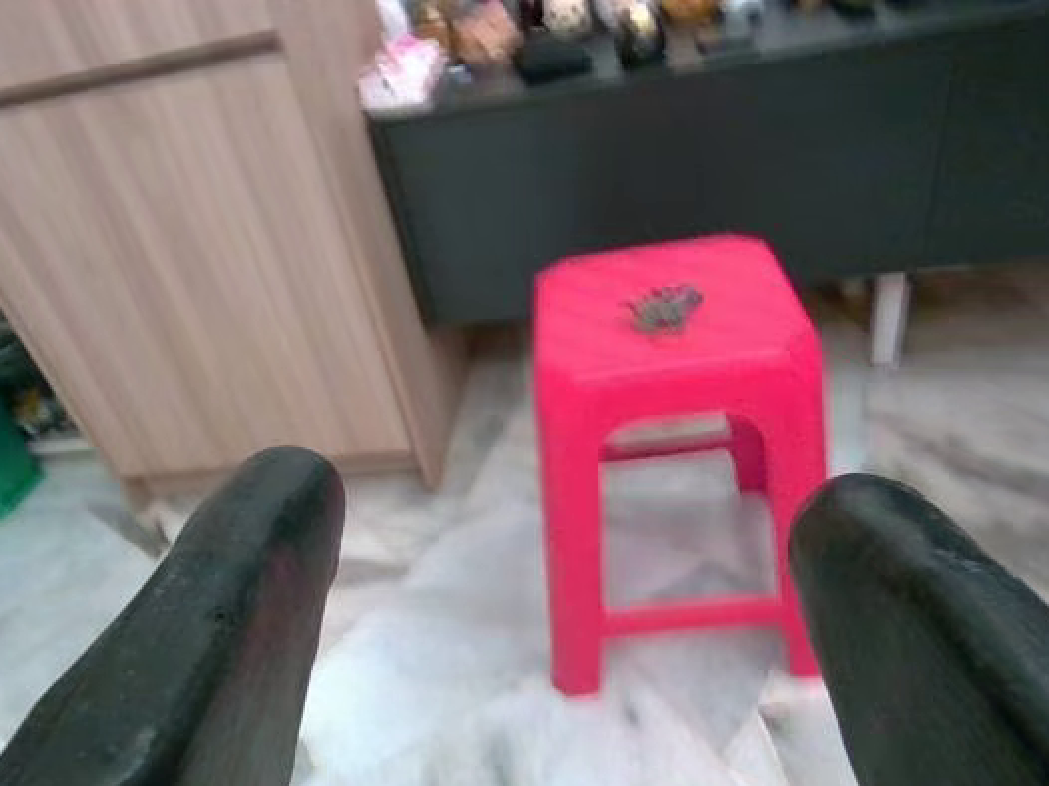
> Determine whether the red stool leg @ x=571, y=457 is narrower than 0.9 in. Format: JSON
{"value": false}
